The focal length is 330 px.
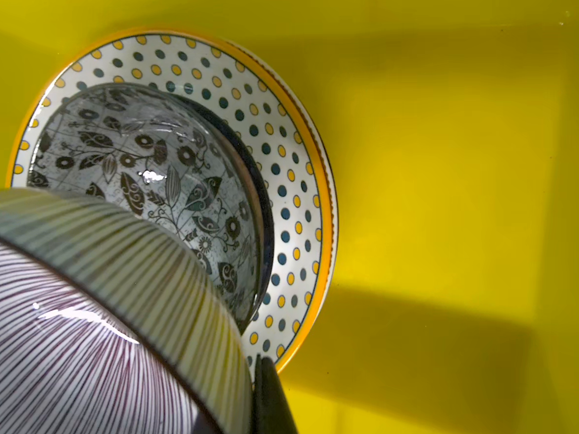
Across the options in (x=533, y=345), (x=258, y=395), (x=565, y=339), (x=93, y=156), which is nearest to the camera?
(x=258, y=395)

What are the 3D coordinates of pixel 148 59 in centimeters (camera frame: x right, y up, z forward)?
(-8.2, 8.6, 17.6)

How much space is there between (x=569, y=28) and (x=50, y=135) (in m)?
0.249

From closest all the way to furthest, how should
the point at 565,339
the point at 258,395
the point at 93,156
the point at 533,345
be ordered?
1. the point at 258,395
2. the point at 93,156
3. the point at 565,339
4. the point at 533,345

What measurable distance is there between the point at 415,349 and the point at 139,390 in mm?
159

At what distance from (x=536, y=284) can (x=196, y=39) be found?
215mm

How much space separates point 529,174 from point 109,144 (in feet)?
0.710

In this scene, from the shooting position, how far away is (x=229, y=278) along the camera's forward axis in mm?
164

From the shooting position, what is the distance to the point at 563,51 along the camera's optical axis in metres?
0.179

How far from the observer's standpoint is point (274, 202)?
0.188m

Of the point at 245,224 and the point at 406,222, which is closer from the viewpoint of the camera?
the point at 245,224

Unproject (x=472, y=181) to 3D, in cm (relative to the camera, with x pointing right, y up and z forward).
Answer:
(9.8, 1.9, 19.7)

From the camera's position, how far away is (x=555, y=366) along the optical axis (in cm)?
18.4

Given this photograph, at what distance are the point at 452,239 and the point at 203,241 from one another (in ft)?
0.454

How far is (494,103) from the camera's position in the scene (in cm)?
18.9

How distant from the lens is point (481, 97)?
189 mm

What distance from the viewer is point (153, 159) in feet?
0.540

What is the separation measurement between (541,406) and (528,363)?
0.062 ft

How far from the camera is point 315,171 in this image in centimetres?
16.1

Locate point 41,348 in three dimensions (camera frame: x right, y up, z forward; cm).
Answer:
(-8.8, -4.4, 11.0)

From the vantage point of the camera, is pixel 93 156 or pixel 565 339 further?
pixel 565 339

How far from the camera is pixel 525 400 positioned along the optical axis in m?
0.204
